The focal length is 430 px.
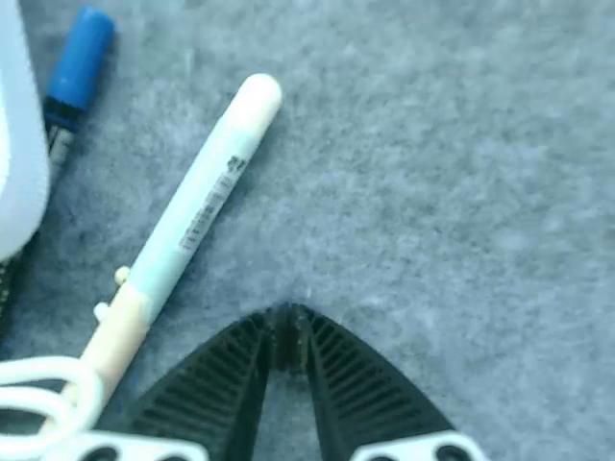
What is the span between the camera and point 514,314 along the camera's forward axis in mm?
121

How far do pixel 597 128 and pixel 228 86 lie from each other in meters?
0.101

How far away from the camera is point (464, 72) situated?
0.118m

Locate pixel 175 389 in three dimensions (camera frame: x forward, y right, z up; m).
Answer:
(0.089, -0.029, -0.033)

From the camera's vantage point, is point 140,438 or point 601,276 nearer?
point 140,438

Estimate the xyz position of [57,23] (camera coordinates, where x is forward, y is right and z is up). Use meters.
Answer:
(0.121, -0.073, 0.058)

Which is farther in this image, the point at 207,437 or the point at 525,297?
the point at 525,297

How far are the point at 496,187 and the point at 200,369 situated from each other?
8.9 cm

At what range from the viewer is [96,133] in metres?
0.122

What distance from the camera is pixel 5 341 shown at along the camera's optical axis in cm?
12.7

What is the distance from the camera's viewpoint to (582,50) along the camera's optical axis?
117mm

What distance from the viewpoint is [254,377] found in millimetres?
99

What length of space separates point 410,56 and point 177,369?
3.89 inches

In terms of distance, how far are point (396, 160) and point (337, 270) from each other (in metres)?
0.035

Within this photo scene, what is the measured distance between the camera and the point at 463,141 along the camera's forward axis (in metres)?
0.119

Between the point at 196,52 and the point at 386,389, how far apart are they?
0.100 m

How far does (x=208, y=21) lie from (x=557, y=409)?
14.5 centimetres

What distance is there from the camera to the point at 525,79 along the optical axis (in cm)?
11.8

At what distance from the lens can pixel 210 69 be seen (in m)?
0.120

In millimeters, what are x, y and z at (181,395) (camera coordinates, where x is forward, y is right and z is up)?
(88, -28, -33)

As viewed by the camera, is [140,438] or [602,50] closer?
[140,438]
